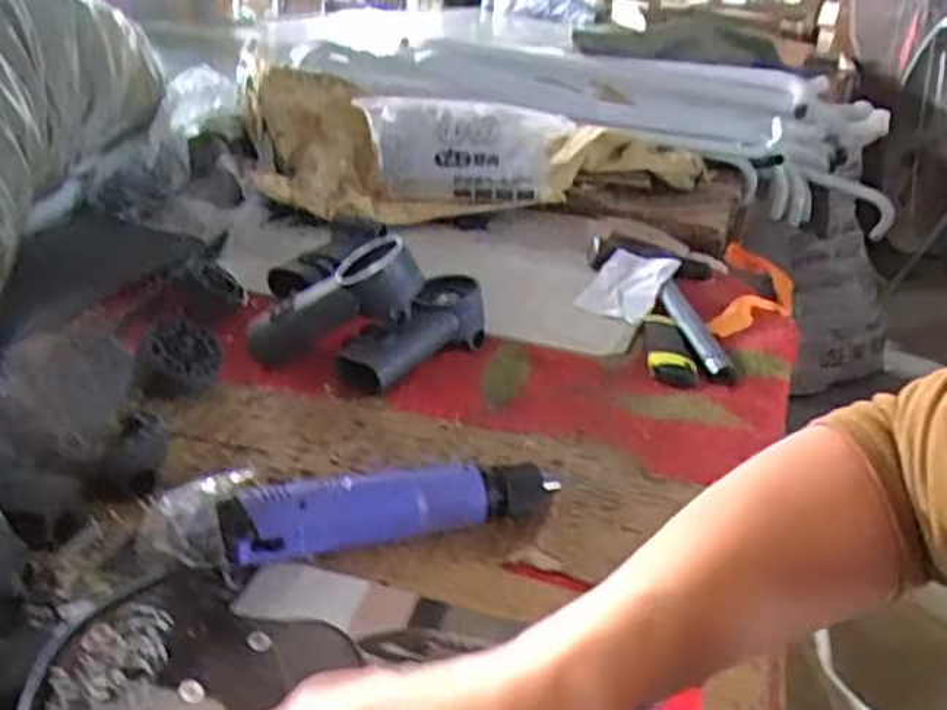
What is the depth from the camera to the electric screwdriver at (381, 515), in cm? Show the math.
Opposite edges: (148, 533), (562, 489)
Actual size across the line of sight ≈ 24.9 cm
Size in pixels = √((562 − 148)² + (533 − 489)²) = 416 px
Focal length ≈ 840 px
Depth = focal length × actual size / size in pixels = 840 × 24.9 / 416 = 50.3 cm
